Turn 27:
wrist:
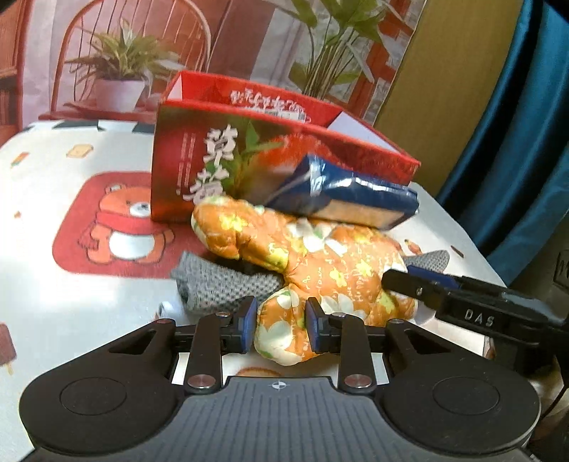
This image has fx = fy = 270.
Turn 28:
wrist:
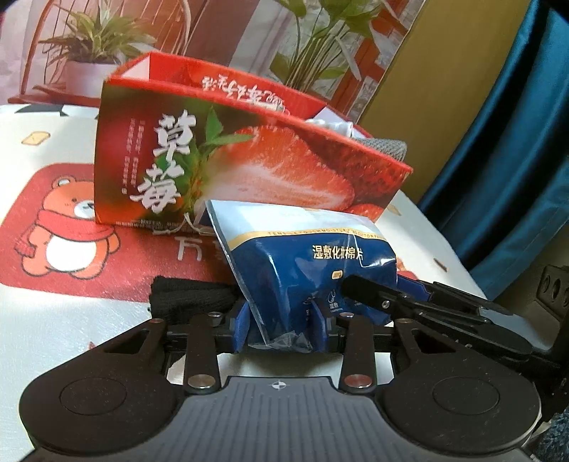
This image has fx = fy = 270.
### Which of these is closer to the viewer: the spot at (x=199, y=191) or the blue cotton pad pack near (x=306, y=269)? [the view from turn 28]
The blue cotton pad pack near (x=306, y=269).

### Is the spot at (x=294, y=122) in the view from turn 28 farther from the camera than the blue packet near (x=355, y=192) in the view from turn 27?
No.

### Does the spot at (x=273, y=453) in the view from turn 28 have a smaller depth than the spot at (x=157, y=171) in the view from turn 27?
Yes.

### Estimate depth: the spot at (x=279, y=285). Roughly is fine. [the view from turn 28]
13 centimetres.

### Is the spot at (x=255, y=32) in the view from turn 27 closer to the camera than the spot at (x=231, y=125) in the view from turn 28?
No.

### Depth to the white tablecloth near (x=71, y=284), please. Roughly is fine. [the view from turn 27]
16 centimetres.

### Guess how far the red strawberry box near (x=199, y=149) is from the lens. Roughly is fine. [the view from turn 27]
21 centimetres.

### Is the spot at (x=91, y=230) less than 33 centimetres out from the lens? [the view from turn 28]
Yes.

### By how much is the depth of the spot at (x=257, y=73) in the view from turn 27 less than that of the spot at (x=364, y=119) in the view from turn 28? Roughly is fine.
12 centimetres.

